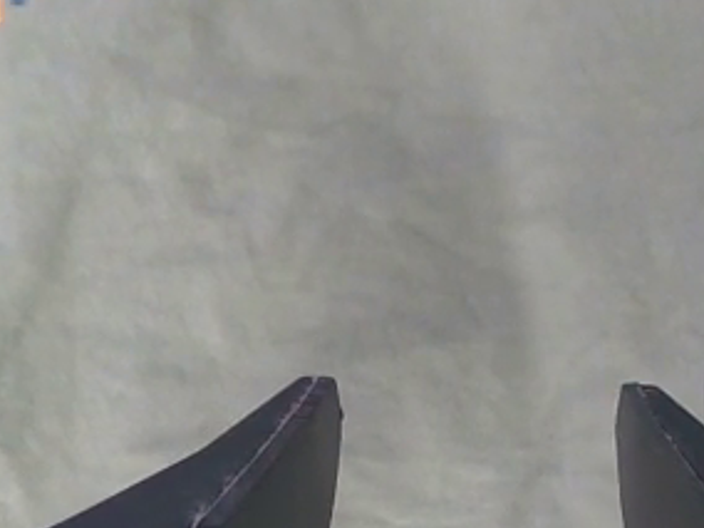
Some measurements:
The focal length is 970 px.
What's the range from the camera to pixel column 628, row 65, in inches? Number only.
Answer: 8.5
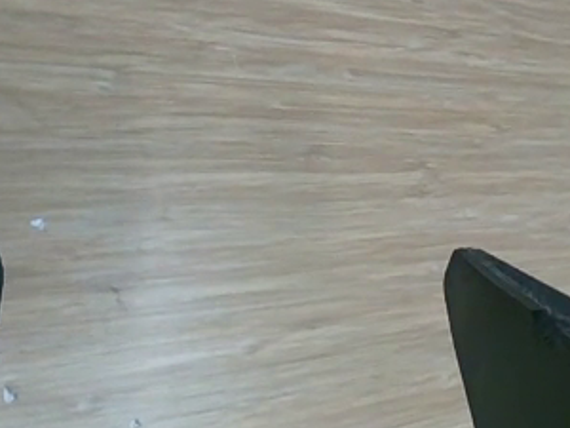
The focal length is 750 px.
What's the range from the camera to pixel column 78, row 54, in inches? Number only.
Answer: 9.7
